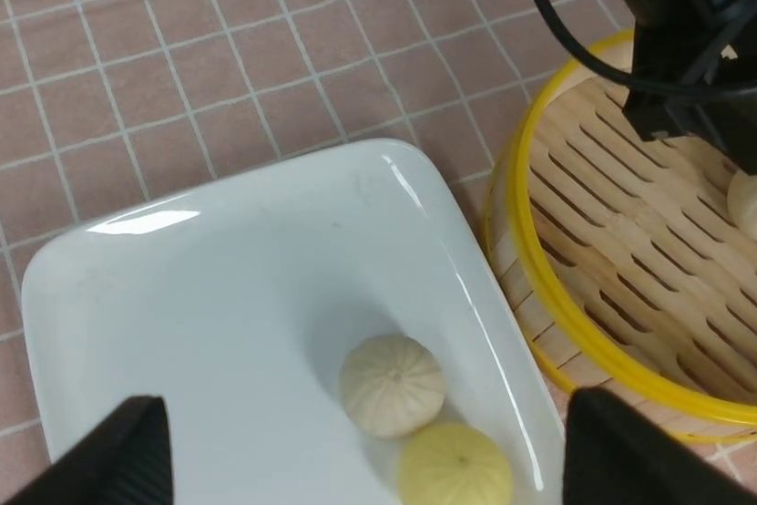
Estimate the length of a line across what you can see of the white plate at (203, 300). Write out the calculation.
Physical span ≈ 24.5 cm
Opposite edges: (44, 429), (519, 332)
Span in pixels = √((519 − 44)² + (429 − 332)²) = 485 px
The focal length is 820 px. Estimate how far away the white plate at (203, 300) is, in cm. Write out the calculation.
Depth = focal length × physical span ÷ span in pixels = 820 × 24.5 ÷ 485 = 41.4 cm
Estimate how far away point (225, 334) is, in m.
0.441
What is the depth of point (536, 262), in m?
0.407
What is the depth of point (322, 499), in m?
0.412
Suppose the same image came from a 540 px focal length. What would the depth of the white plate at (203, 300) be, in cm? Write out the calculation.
Depth = focal length × physical span ÷ span in pixels = 540 × 24.5 ÷ 485 = 27.3 cm
